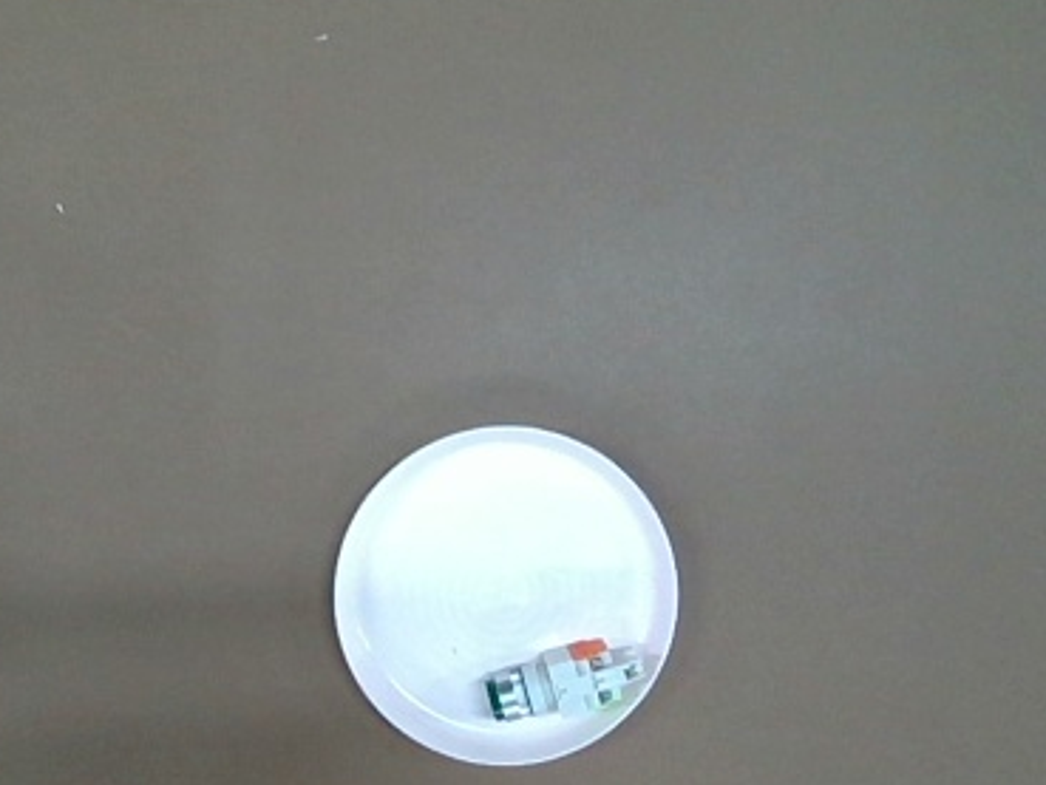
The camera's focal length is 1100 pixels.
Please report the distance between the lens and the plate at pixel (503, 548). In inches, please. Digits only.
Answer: 23.7
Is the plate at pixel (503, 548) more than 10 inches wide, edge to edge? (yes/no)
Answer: no
